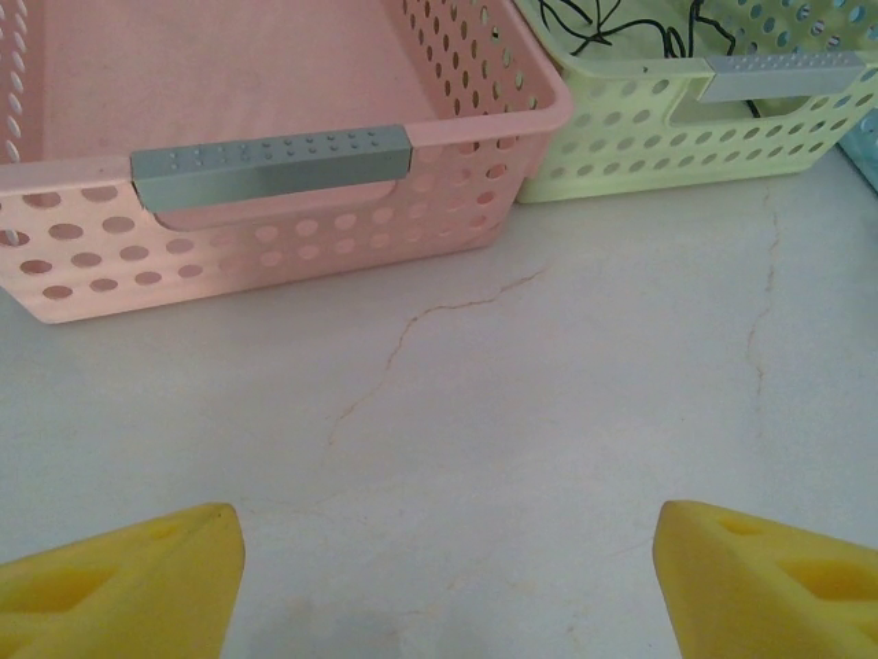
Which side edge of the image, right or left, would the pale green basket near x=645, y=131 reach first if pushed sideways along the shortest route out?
Right
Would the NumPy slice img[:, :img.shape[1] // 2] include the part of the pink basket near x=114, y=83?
Yes
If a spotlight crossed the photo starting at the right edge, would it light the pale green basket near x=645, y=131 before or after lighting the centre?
Before
